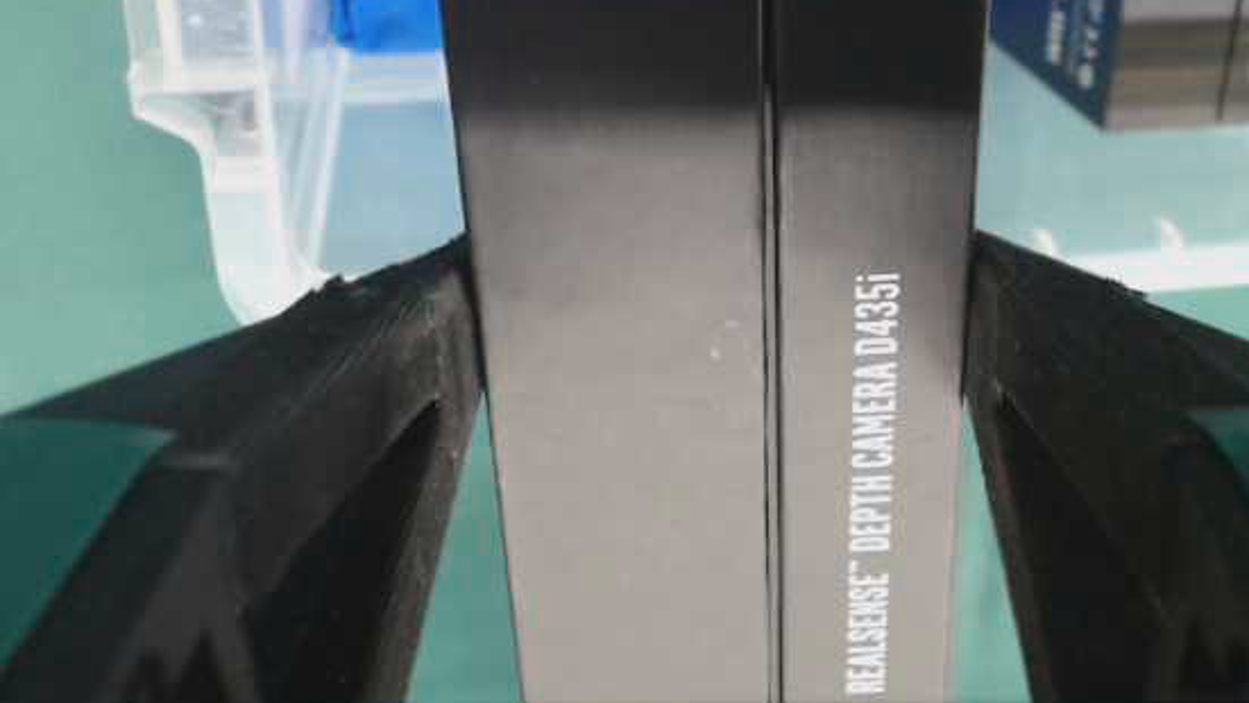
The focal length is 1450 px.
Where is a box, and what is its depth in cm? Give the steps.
Position in the image: (715, 139)
Opposite edges: (465, 197), (971, 197)
Apparent size = 971 - 465 = 506 px
Actual size ≈ 5.3 cm
Distance = focal length * actual size / apparent size = 1450 * 5.3 / 506 = 15.2 cm
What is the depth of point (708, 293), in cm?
15.5
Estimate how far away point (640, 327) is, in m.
0.156
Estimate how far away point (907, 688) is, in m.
0.175
